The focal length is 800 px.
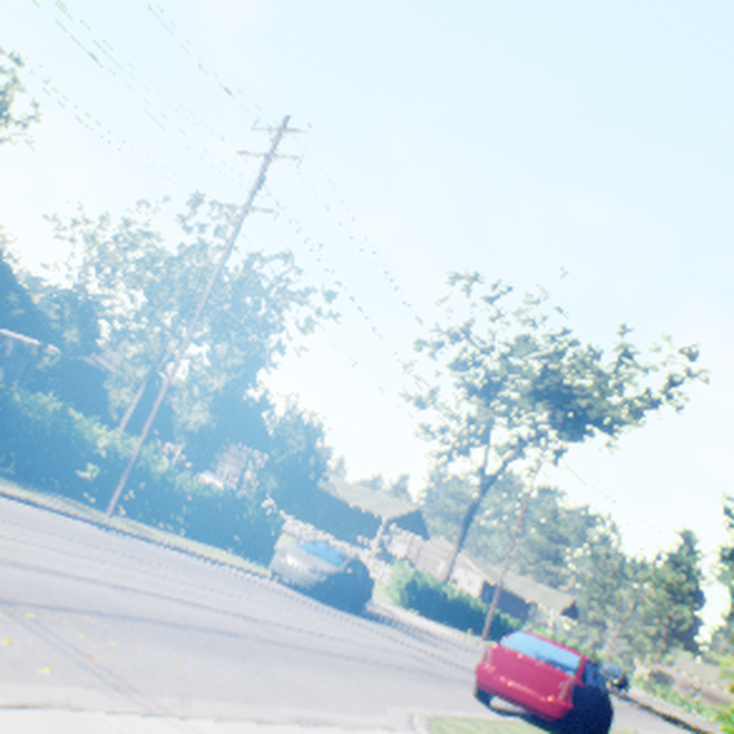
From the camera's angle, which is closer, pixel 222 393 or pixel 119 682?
pixel 119 682

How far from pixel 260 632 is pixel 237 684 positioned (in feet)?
15.0

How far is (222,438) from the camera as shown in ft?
121

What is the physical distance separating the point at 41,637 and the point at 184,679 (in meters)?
1.46

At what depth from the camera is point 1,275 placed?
28.3 m

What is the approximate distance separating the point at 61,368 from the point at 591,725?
32426 millimetres

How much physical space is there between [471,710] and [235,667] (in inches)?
291

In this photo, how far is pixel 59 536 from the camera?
43.1 ft

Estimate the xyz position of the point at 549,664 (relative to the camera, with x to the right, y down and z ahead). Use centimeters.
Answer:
(324, 553, 1650)

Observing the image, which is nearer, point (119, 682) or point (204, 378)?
point (119, 682)

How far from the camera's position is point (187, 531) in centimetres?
2673

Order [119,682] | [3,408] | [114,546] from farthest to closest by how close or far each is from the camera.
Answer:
[3,408] → [114,546] → [119,682]

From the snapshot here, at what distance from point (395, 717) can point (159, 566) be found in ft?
20.7

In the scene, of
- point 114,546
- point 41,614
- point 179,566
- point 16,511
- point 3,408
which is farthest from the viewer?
point 3,408

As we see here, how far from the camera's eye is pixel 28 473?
20084 mm

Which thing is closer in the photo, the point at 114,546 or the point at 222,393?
the point at 114,546

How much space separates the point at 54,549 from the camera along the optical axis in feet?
37.8

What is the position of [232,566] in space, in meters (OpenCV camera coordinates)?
(-3.91, 5.47, 22.62)

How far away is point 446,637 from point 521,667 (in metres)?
19.8

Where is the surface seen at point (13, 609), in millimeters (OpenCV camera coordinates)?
(-3212, 2167, 7070)

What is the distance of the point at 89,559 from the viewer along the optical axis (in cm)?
1209

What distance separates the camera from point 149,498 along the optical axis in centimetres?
2483

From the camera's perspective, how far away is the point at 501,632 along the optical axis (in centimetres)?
5892
